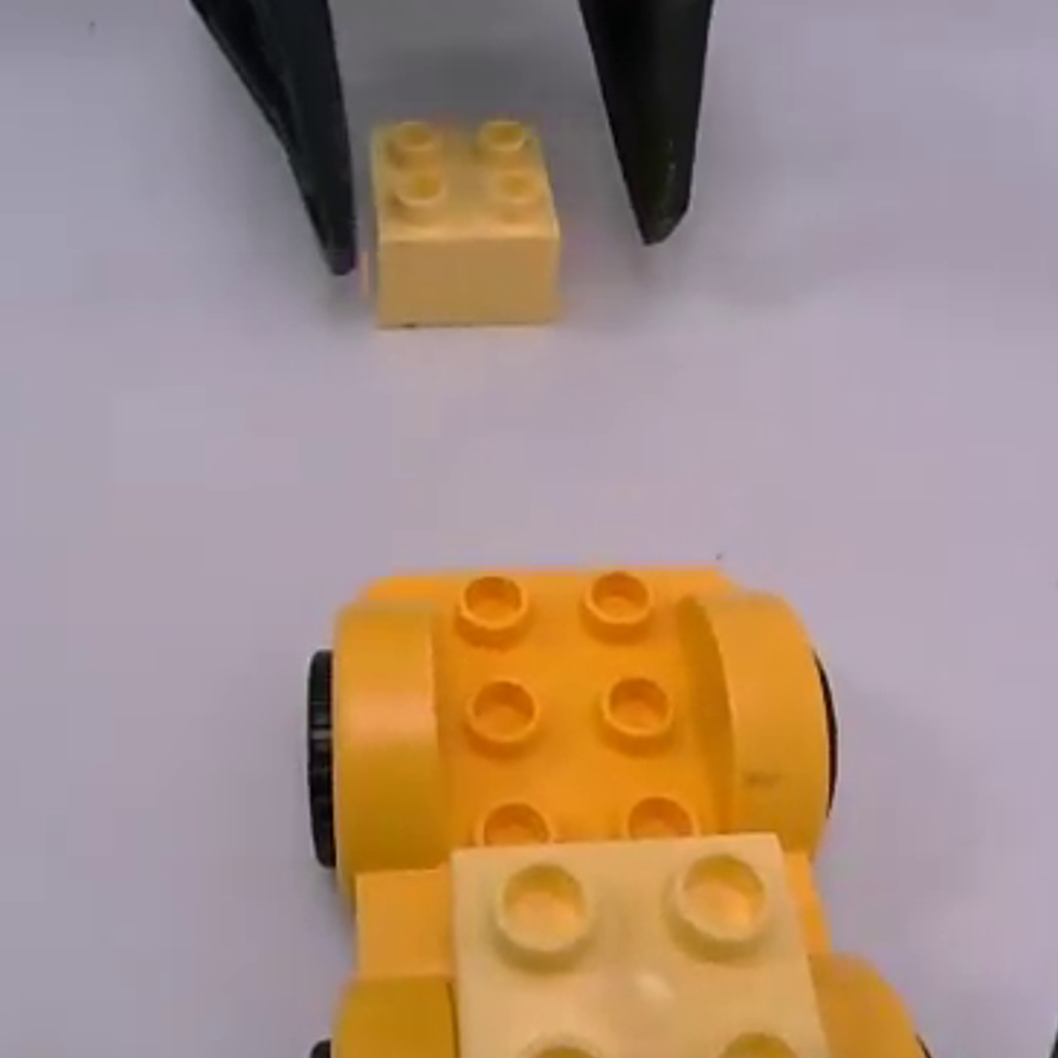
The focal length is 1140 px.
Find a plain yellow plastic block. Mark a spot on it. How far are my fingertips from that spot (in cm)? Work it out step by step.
Where the fingertips would meet: pixel (496, 1053), depth ≈ 9.5 cm
Plain yellow plastic block: pixel (468, 230), depth ≈ 19.6 cm
Ahead = object depth - fingertip depth = 19.6 - 9.5 = 10.1 cm
Right of the fingertips ≈ -0.4 cm
Down from the fingertips ≈ -10.5 cm
Distance = sqrt(ahead^2 + right^2 + down^2) = sqrt(10.1^2 + (-0.4)^2 + (-10.5)^2) = 14.6 cm
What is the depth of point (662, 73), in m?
0.194
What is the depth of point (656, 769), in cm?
13.4
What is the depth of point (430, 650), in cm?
13.0
